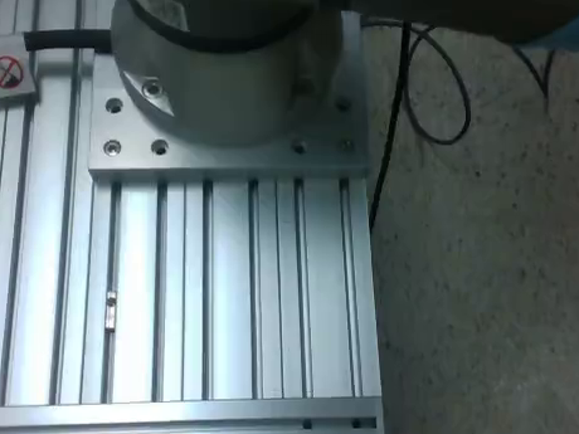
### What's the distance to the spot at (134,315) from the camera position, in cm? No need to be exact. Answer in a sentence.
The z-distance from the camera to the spot at (134,315) is 47 cm.

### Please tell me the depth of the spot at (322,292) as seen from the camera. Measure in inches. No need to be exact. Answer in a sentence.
From the viewpoint of this photo, the spot at (322,292) is 19 in away.

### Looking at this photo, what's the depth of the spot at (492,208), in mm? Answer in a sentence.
From the viewpoint of this photo, the spot at (492,208) is 1376 mm away.

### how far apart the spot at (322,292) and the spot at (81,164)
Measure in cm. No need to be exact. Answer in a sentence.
From the spot at (322,292) to the spot at (81,164) it is 18 cm.

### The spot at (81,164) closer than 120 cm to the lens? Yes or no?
yes

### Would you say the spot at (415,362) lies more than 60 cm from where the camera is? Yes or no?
yes

